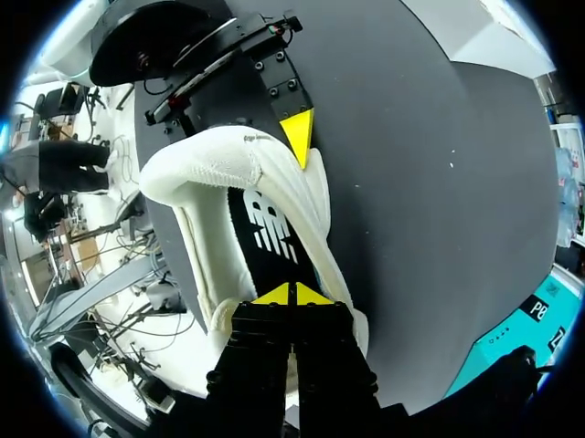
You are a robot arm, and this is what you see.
How much depth separates point [372, 214] from point [182, 330]? [mm] A rough figure will do. Reply in plain English.
=> Roughly 1156 millimetres.
Looking at this photo, what's the depth of point [315, 255]? [mm] A rough figure will do. Reply in plain English.
=> That's 93 millimetres.
How far apart, point to point, are point [308, 160] and point [372, 214]? [mm] A rough figure will do. Reply in plain English.
=> Roughly 71 millimetres in a straight line.
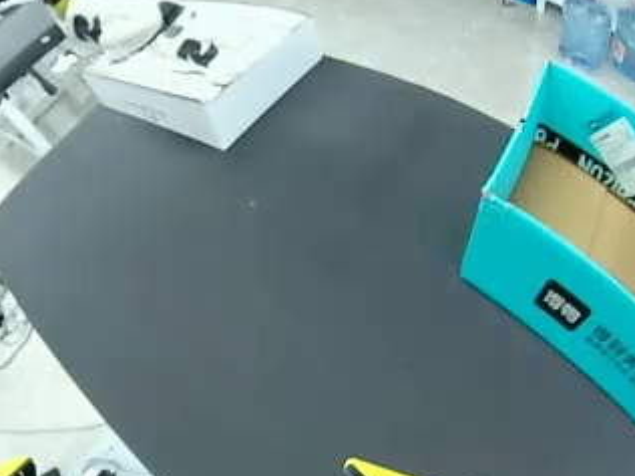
How much depth separates point [296, 21] from point [497, 83]? [mm] A rough figure will do. Reply in plain English.
=> Roughly 1169 millimetres.
Looking at this photo, what's the depth of point [258, 312]? [mm] A rough figure will do. Reply in plain English.
=> That's 508 millimetres.
How far apart, point to point, are point [497, 83] and point [274, 57]? [mm] A rough figure will do. Reply in plain English.
=> Roughly 1621 millimetres in a straight line.
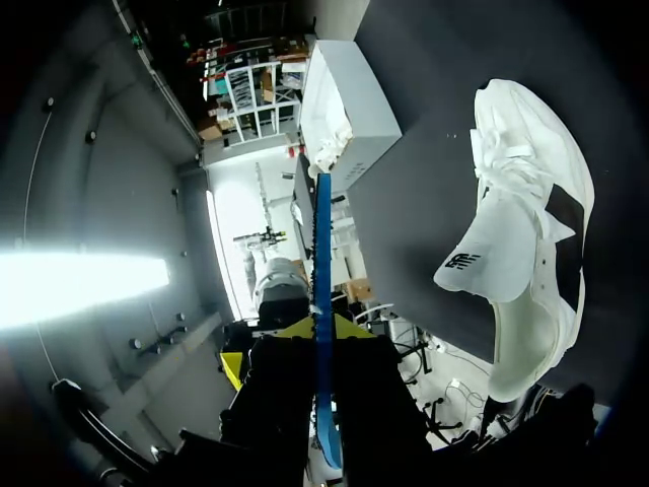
How much depth separates point [444, 88] from point [236, 230]? [mm] A rough figure will do. Reply in plain English.
=> Roughly 4254 millimetres.
Looking at this photo, what's the depth of point [464, 171]? [mm] A rough figure will do. Reply in plain English.
=> That's 235 millimetres.
How far apart, point to point, are point [349, 72] and point [444, 88]? [mm] A rough figure will do. Reply in plain English.
=> Roughly 210 millimetres in a straight line.
